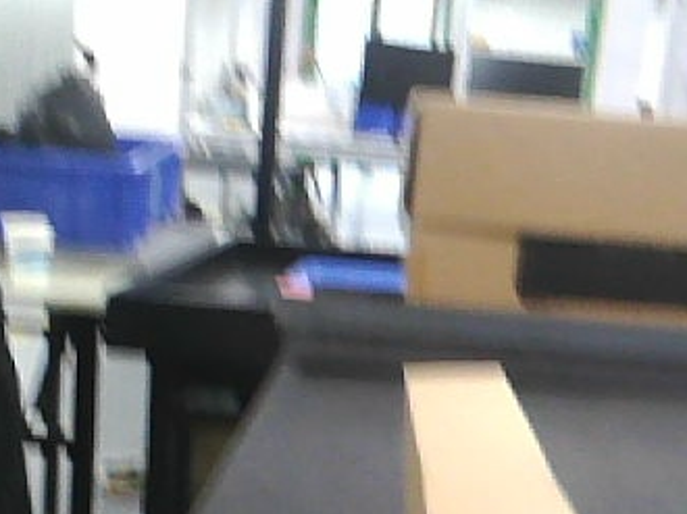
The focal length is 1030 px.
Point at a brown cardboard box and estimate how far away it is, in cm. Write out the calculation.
Position in the image: (504, 175)
Endpoints: (625, 316), (642, 121)
Size in the image = sqrt((642 - 625)^2 + (316 - 121)^2) = 196 px
Physical size: about 20.8 cm
Distance = focal length * physical size / size in the image = 1030 * 20.8 / 196 = 109.3 cm
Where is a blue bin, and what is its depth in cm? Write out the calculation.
Position in the image: (103, 198)
Endpoints: (68, 149), (70, 247)
Size in the image = sqrt((70 - 68)^2 + (247 - 149)^2) = 98 px
Physical size: about 16.3 cm
Distance = focal length * physical size / size in the image = 1030 * 16.3 / 98 = 171.3 cm
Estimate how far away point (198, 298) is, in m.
1.51
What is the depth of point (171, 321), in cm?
151.6
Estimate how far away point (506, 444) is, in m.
0.45
